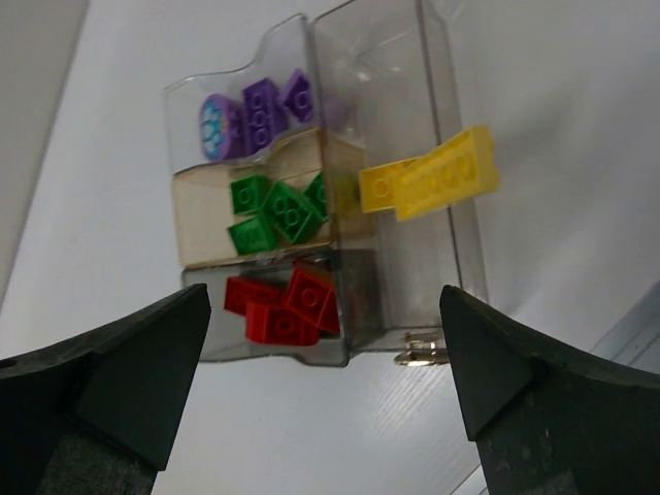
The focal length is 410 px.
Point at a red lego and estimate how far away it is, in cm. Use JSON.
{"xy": [271, 324], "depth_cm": 32.2}
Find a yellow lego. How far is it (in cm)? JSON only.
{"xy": [459, 170], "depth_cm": 20.4}
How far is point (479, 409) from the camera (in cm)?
10.9
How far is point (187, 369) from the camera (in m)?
0.130
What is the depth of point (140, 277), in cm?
48.9
